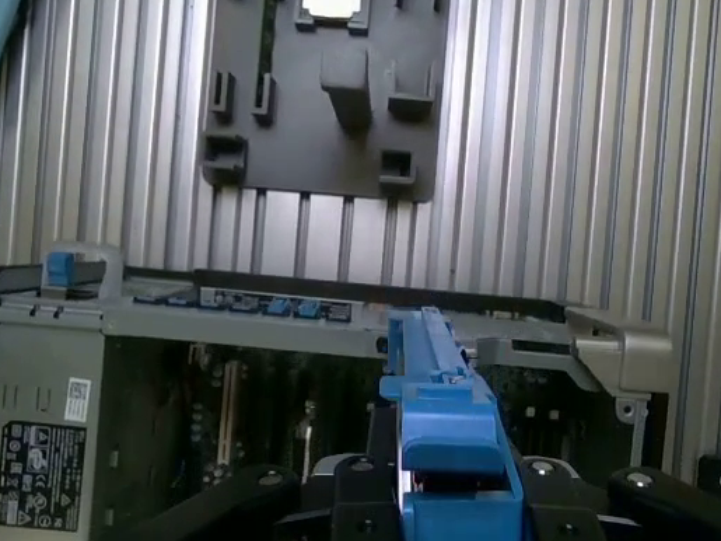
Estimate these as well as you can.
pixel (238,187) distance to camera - 20 inches
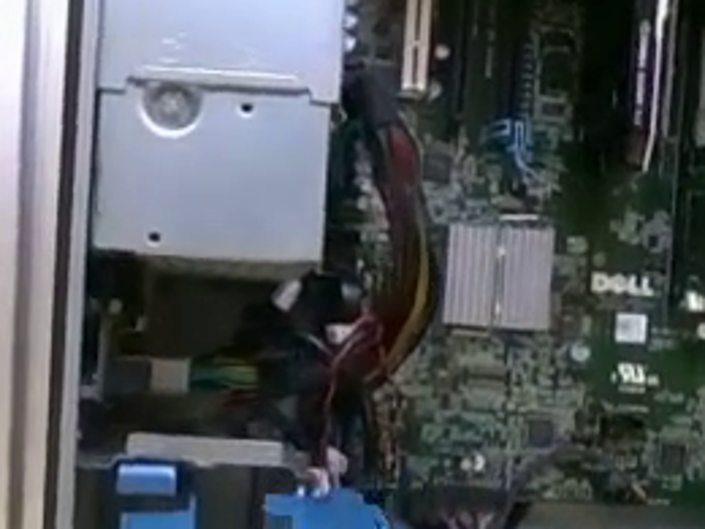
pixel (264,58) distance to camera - 12 inches
